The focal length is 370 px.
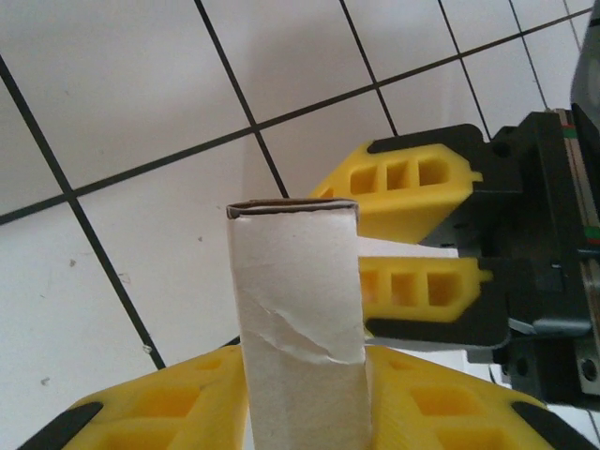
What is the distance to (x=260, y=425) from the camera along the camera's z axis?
0.074 m

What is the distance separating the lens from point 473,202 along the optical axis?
12.3 centimetres

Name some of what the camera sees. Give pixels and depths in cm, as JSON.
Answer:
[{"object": "box", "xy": [298, 309], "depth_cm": 7.5}]

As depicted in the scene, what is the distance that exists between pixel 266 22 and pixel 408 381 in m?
0.217

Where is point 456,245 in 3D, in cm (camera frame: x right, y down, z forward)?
(7.1, 0.8, 16.6)

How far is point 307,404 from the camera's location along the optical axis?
0.074 meters

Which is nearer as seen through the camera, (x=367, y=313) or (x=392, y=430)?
(x=392, y=430)

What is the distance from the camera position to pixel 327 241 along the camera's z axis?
0.252 feet

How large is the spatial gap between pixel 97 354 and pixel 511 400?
6.55 inches

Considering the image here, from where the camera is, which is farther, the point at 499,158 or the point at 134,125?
the point at 134,125

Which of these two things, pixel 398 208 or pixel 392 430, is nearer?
pixel 392 430

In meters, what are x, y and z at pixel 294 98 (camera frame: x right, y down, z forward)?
(-0.002, -0.078, 0.225)

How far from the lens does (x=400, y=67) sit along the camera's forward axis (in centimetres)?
26.9

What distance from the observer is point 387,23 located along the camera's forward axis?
26.6cm

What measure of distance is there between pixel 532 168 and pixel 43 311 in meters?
0.198

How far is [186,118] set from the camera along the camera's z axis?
0.634 ft

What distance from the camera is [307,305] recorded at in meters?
0.075

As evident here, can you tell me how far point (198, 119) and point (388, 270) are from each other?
134 millimetres
